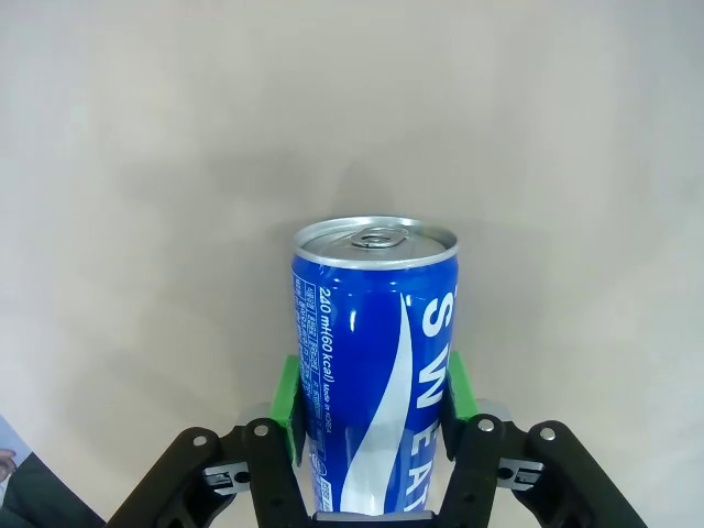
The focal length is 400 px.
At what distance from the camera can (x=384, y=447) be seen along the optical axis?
0.382 ft

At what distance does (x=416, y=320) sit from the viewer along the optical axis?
10.6 cm

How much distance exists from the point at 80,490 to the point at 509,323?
1.152 ft

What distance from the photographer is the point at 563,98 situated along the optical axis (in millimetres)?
120

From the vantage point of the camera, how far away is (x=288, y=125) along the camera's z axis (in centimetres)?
13.5

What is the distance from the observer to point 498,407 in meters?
0.11

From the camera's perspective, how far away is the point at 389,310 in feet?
0.34

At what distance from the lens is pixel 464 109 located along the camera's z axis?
12.7 centimetres

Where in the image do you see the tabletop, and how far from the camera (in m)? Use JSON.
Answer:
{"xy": [133, 165], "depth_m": 0.145}

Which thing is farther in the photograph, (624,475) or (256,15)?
(624,475)

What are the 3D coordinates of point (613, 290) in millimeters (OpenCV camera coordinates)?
(111, 9, 143)

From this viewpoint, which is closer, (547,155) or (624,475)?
(547,155)

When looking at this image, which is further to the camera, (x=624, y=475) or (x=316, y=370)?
(x=624, y=475)

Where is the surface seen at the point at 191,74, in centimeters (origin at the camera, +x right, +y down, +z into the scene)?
(-6.0, -7.4, 13.1)

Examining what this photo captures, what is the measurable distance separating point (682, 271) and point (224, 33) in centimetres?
21.6

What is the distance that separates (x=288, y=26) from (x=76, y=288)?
0.520 ft

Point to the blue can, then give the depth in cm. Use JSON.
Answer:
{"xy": [373, 364], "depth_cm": 10.8}

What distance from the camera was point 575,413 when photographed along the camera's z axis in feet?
0.55

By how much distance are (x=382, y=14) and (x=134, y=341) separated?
18.0 centimetres
